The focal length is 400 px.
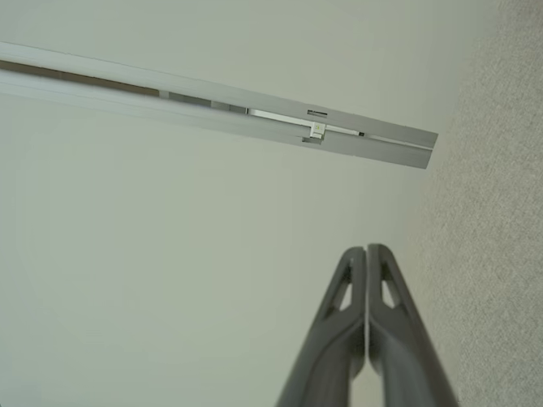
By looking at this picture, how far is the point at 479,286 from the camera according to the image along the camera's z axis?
249 mm

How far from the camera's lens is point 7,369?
1162mm

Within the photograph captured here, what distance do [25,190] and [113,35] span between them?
36.8 centimetres

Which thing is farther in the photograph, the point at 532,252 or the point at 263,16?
the point at 263,16

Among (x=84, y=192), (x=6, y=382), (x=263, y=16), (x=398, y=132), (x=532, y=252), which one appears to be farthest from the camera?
(x=6, y=382)

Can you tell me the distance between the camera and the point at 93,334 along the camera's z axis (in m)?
1.07

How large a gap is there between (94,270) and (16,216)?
0.18 metres

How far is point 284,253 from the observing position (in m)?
0.89

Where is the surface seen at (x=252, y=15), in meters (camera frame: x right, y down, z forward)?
(-0.027, -0.295, 0.660)

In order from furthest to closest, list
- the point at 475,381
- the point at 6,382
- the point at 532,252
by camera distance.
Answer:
the point at 6,382, the point at 475,381, the point at 532,252

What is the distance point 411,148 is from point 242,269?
0.46m

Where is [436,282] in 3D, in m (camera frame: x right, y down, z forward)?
(0.140, 0.068, 0.323)

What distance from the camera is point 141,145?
798mm

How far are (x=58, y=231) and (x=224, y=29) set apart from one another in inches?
21.58

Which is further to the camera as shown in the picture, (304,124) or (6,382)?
(6,382)

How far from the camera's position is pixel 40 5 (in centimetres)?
69.5

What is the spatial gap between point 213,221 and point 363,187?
317 millimetres

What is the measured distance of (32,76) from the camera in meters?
0.74

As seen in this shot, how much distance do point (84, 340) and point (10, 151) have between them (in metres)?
0.51

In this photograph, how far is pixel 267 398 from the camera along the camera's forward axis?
115.8 cm

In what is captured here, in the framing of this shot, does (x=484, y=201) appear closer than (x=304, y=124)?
Yes

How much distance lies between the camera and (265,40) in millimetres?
676

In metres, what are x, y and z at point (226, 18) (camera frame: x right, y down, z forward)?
(-0.068, -0.292, 0.669)
